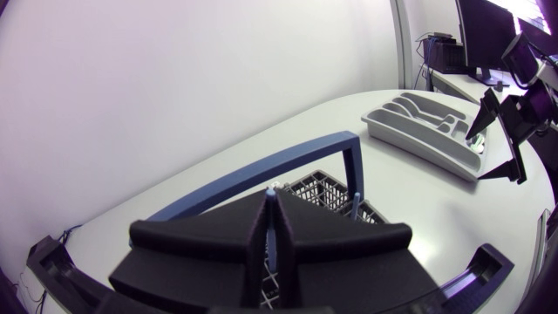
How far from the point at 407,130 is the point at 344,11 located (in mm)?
631

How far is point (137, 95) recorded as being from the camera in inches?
18.03

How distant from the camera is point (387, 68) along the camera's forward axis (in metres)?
0.995

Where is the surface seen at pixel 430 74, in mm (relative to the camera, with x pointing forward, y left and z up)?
(936, -1057, 450)

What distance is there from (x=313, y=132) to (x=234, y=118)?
0.846 feet

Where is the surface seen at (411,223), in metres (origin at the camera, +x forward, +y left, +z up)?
(0.252, -0.239, -0.138)

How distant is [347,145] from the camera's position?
0.156 metres

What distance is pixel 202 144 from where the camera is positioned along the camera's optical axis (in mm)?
613

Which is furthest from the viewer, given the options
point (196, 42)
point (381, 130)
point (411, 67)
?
point (411, 67)

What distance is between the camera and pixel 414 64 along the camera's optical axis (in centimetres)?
102.9

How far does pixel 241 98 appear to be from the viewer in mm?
631

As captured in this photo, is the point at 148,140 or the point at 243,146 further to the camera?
the point at 243,146

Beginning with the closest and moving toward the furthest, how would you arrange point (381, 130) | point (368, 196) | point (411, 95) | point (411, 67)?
point (368, 196)
point (381, 130)
point (411, 95)
point (411, 67)

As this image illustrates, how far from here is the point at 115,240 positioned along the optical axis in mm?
357

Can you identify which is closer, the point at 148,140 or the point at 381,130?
the point at 381,130

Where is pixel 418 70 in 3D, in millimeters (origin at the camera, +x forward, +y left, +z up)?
(1067, -1075, 524)

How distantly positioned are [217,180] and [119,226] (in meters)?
0.529

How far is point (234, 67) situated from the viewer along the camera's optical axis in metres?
0.584

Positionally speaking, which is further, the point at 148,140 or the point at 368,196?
the point at 148,140

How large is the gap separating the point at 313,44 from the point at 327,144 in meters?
0.684

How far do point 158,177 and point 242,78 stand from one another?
1.396 feet

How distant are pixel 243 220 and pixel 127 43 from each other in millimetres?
593

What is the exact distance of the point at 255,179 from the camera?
130 mm
